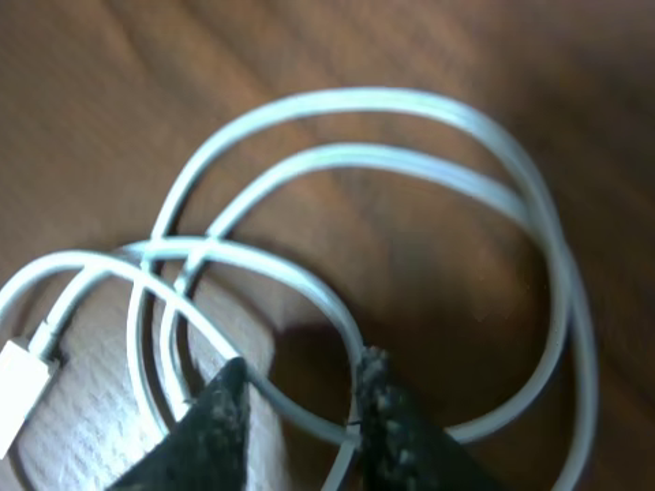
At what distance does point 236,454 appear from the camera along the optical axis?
0.297 feet

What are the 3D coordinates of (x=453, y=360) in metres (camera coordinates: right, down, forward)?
(0.030, 0.027, 0.108)

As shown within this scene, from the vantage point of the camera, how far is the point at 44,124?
120 mm

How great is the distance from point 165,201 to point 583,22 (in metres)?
0.117

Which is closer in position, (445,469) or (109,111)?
(445,469)

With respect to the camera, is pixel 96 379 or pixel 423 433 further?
pixel 96 379

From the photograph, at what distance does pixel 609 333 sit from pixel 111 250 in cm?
12.5

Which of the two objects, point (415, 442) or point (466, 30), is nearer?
point (415, 442)

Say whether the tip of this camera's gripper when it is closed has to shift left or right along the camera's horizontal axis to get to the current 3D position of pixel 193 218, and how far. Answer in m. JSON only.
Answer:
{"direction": "left", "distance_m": 0.028}

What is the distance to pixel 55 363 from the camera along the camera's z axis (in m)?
0.111

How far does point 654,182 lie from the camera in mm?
111

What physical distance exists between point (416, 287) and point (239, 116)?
6.4cm

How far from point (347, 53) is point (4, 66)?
101 mm

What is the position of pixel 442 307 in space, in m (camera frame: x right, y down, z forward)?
(0.028, 0.015, 0.109)

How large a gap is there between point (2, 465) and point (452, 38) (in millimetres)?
162

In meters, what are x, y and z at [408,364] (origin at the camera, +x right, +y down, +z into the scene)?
(0.019, 0.029, 0.108)

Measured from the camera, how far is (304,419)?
10.7 cm

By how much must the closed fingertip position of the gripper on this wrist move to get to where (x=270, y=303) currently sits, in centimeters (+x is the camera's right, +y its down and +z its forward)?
(-0.7, -2.0, 1.6)

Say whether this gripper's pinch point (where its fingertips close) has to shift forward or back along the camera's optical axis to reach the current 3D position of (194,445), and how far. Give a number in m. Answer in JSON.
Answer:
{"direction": "back", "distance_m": 0.029}

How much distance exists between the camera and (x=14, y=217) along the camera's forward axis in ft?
0.383

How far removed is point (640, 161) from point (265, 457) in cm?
11.5

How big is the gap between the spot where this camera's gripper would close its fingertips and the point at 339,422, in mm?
18

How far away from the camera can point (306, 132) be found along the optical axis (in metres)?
0.116

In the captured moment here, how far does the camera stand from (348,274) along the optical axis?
11.1 cm

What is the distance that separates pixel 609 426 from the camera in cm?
10.5
